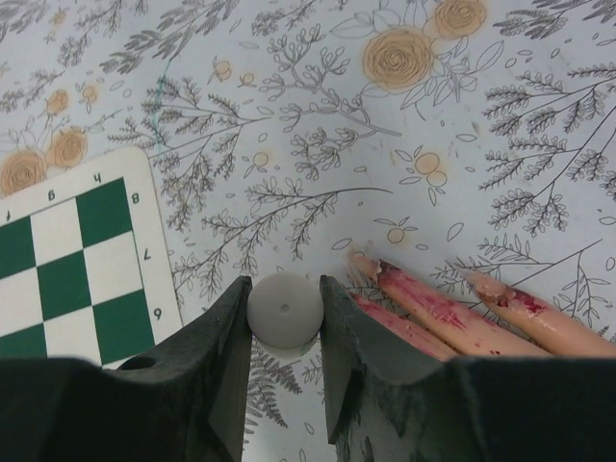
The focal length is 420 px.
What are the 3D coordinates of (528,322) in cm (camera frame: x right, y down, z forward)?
(9.5, 4.0, 18.2)

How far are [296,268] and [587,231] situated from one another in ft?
0.470

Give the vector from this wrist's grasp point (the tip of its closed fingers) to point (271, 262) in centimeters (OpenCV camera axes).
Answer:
(-1.2, -0.3, 8.3)

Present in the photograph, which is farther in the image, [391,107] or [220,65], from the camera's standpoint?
[220,65]

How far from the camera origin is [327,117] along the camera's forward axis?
24.2cm

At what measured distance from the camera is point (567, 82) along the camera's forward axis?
21.9 cm

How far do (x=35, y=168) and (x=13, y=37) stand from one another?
115 mm

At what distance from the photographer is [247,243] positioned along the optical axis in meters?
0.237

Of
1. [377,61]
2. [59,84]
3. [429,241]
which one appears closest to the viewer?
[429,241]

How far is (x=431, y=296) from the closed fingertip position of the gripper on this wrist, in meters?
0.075

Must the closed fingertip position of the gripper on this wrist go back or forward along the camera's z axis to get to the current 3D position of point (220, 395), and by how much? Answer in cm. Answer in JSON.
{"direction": "back", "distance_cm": 7.4}

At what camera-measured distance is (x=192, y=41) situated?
0.891 feet

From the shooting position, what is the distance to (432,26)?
239 millimetres

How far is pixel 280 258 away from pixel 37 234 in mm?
169

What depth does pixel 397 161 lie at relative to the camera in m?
0.229

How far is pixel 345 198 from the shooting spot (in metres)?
0.230

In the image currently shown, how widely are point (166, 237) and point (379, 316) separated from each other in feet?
0.444

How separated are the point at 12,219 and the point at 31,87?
0.328 ft

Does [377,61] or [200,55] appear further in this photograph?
[200,55]

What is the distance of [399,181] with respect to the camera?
0.743 feet

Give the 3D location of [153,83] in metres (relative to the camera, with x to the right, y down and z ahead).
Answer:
(-0.103, -0.098, 0.272)

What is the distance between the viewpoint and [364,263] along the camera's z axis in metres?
0.215

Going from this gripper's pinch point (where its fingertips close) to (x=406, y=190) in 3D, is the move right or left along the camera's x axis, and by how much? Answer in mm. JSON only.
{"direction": "right", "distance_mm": 60}

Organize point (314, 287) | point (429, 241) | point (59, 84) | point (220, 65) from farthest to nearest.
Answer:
point (59, 84) → point (220, 65) → point (429, 241) → point (314, 287)

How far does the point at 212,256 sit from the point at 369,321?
15.7cm

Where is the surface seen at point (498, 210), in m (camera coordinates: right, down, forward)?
(0.095, -0.010, 0.214)

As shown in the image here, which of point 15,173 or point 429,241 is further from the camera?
point 15,173
